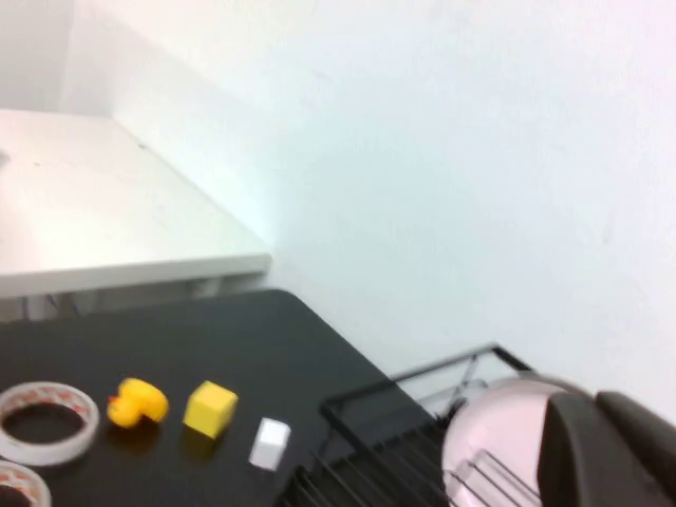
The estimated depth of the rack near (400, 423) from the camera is 28 in.
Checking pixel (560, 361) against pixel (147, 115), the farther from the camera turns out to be pixel (147, 115).
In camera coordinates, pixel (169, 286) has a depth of 37 in.
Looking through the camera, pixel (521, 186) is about 29 in away.
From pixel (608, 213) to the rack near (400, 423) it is 12 in.
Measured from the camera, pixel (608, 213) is 26 in away.
